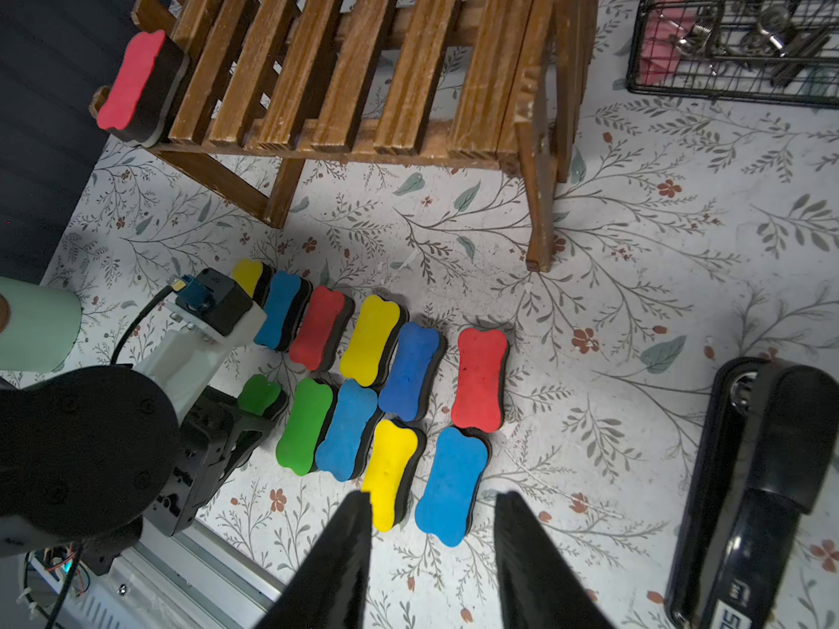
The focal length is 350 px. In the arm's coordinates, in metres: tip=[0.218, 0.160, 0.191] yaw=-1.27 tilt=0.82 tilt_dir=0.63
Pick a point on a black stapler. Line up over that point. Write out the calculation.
Black stapler: at (754, 491)
Going straight down, the gripper lands at: (517, 456)
Error right in the picture: about 0.121 m
Error up in the picture: about -0.008 m
Picture right, in the arm's axes = (cos(yaw), sin(yaw)) = (cos(-1.27), sin(-1.27)) = (0.296, -0.955)
Picture up, in the arm's axes = (-sin(yaw), cos(yaw)) = (0.955, 0.296)
Move = error right * picture right + error up * picture up = 0.121 * (0.296, -0.955) + (-0.008) * (0.955, 0.296) = (0.028, -0.118) m
New position = tip + move = (0.218, 0.160) + (0.028, -0.118) = (0.246, 0.042) m
Length of the move = sqrt(0.028^2 + (-0.118)^2) = 0.121 m
Lined up before the move (within 0.02 m)? 0.121 >= 0.02, so no
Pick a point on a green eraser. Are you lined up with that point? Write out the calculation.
Green eraser: at (258, 394)
Going straight down, the gripper lands at: (517, 456)
Error right in the picture: about -0.230 m
Error up in the picture: about 0.044 m
Picture right, in the arm's axes = (cos(yaw), sin(yaw)) = (cos(-1.27), sin(-1.27)) = (0.296, -0.955)
Picture up, in the arm's axes = (-sin(yaw), cos(yaw)) = (0.955, 0.296)
Move = error right * picture right + error up * picture up = -0.230 * (0.296, -0.955) + 0.044 * (0.955, 0.296) = (-0.026, 0.233) m
New position = tip + move = (0.218, 0.160) + (-0.026, 0.233) = (0.192, 0.393) m
Length of the move = sqrt((-0.026)^2 + 0.233^2) = 0.234 m
Lined up (within 0.02 m)? 0.234 >= 0.02, so no
